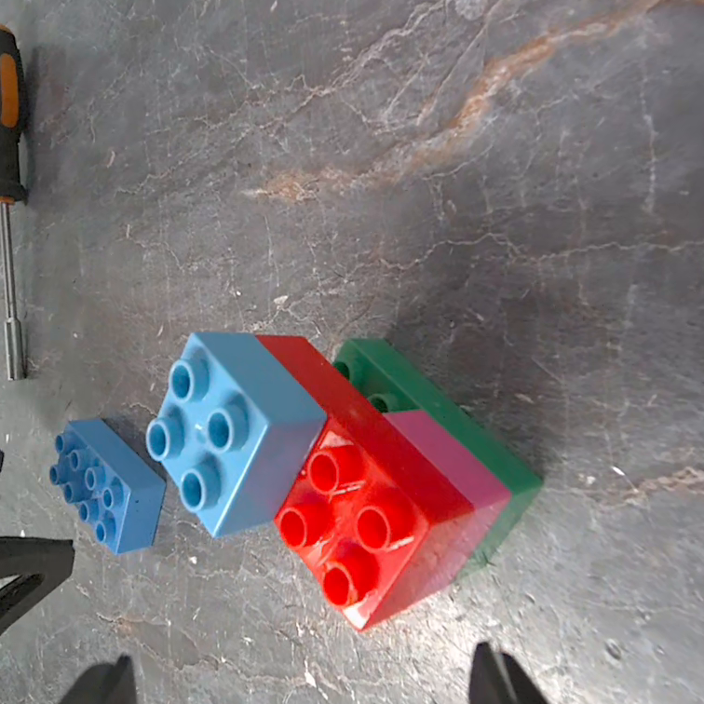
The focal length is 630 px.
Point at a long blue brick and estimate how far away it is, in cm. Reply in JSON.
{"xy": [107, 486], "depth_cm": 27.1}
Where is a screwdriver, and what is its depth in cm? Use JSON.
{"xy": [0, 119], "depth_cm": 36.6}
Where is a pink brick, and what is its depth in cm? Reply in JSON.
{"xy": [464, 467], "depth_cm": 15.2}
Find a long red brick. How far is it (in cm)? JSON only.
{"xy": [362, 519], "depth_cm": 13.2}
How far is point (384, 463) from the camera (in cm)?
13.5
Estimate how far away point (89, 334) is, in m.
0.33
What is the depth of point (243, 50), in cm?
24.7
